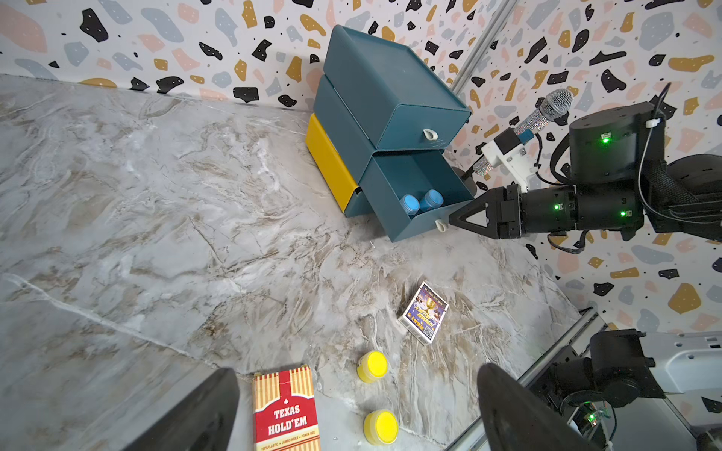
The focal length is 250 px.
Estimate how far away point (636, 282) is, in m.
0.591
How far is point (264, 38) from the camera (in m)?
0.506
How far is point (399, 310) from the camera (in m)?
0.429
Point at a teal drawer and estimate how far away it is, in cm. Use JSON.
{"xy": [399, 100], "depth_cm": 33.6}
